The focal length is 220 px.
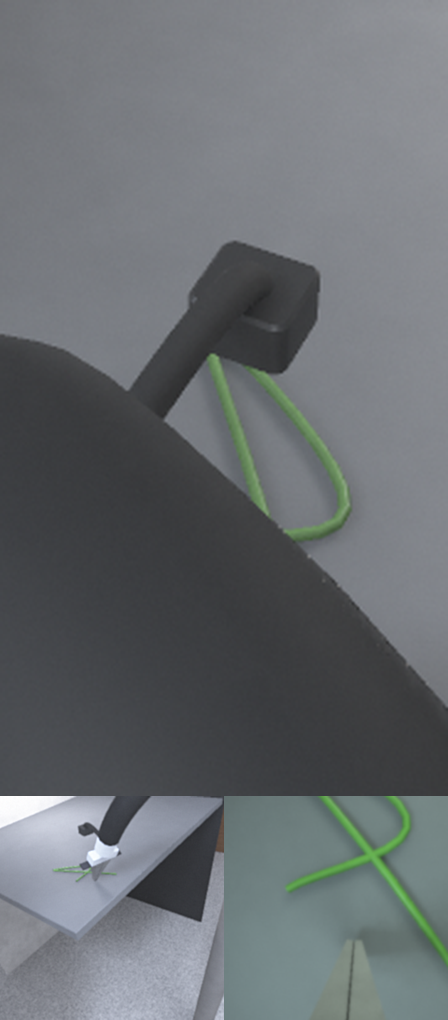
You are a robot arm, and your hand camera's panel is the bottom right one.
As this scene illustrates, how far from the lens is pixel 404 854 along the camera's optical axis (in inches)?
5.46

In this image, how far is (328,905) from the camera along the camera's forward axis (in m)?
0.148

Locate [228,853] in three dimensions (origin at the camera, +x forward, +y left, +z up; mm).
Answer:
(164, 88, 42)

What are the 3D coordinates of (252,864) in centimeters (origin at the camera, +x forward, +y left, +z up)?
(15.9, 6.3, 3.1)

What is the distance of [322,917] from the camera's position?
0.148m

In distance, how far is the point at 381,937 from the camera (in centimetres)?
14.1

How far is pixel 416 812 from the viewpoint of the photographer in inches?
5.40

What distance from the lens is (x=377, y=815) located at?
0.466 feet

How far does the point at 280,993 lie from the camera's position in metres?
0.154

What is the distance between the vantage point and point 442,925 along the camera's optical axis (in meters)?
0.134

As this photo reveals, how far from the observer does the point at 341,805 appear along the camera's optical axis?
14.7 cm
